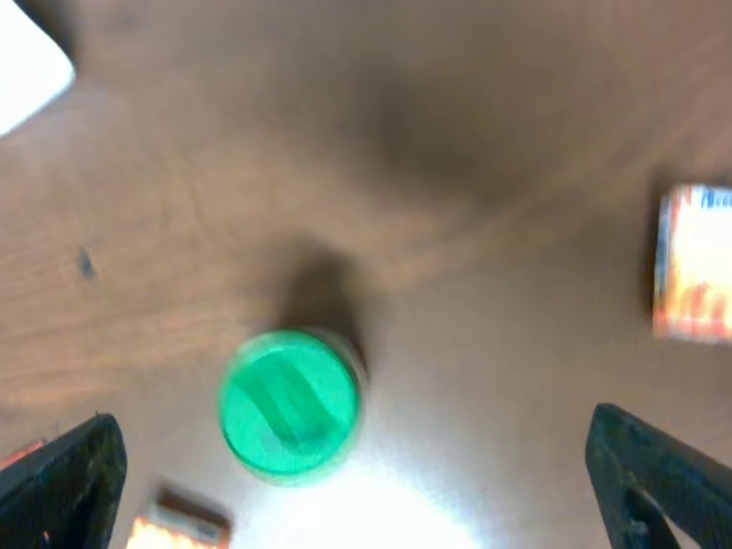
Operator: How far apart sideways are the gripper tips and the lid seen at (290, 407), and in what direction? I need it in centimetres. Round it.
Robot: Left 3 cm.
Operator: How far ahead, along the approach direction, is the lid seen at (290, 407) from the gripper fingers? I need it in centimetres. Round it.
Robot: Roughly 11 cm.
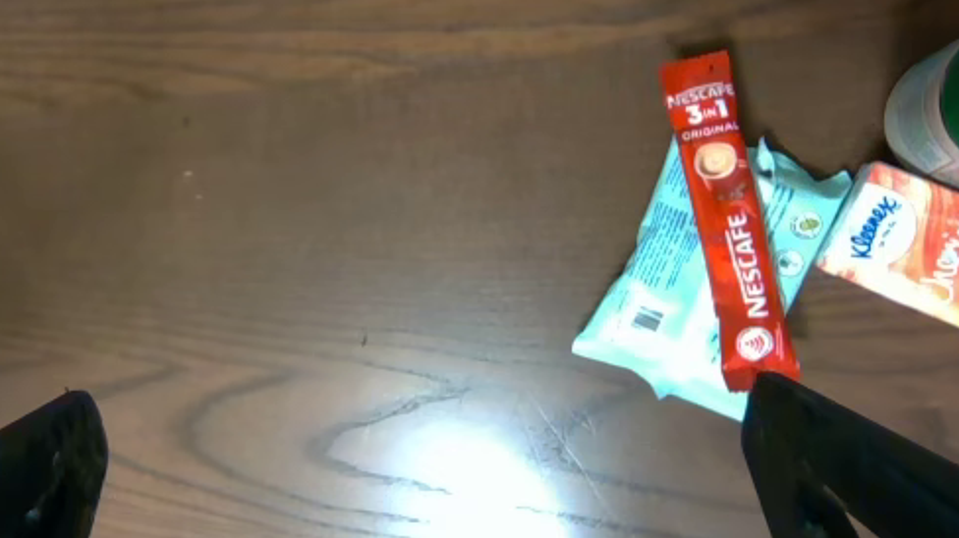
Operator: How far apart sideways are the gripper tips and the red sachet, and in what direction? I need it in centimetres. Round it.
Robot: Right 14 cm.
Operator: How far ahead, along the approach direction, is the pale teal packet from the gripper fingers? I need it in centimetres. Round it.
Robot: Roughly 18 cm.
